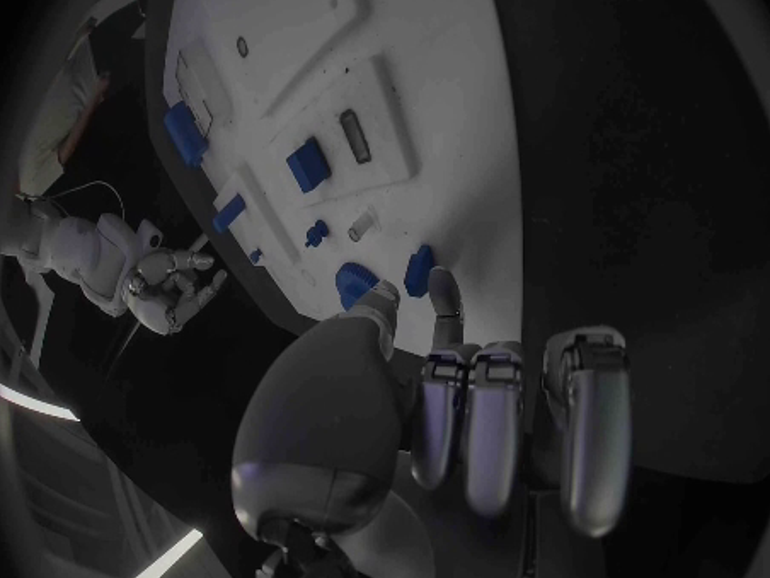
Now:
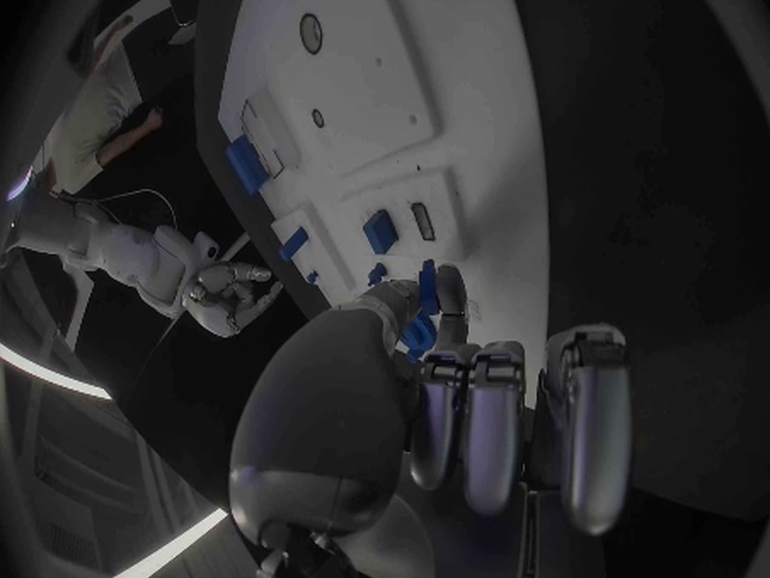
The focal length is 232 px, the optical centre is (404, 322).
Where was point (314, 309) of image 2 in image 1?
[267, 299]
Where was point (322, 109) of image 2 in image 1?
[246, 36]
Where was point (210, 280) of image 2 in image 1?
[149, 270]
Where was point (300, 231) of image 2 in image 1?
[237, 198]
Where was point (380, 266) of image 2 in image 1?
[321, 224]
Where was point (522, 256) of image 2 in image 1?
[482, 159]
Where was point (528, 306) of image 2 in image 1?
[497, 233]
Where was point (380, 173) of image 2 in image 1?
[307, 93]
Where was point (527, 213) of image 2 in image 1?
[483, 94]
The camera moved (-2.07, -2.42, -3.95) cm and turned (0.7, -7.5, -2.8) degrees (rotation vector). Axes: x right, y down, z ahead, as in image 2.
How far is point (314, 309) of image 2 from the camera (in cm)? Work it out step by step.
Same point in image 1: (267, 299)
Lens distortion: too large to triangulate
Depth ≈ 56.7 cm
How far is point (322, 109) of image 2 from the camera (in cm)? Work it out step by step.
Same point in image 1: (246, 36)
Lens distortion: too large to triangulate
Depth ≈ 12.9 cm
